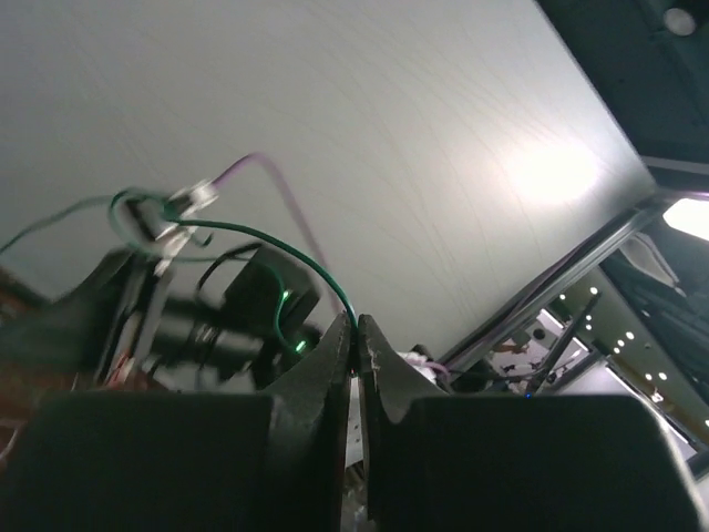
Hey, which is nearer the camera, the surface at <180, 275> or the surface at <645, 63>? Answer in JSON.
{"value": "surface at <180, 275>"}
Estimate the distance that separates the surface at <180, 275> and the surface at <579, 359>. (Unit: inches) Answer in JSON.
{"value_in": 117.0}
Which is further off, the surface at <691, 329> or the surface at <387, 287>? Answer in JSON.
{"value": "surface at <691, 329>"}
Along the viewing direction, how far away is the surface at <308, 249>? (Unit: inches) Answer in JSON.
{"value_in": 31.1}
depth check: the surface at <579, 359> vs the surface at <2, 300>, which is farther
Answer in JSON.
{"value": "surface at <579, 359>"}
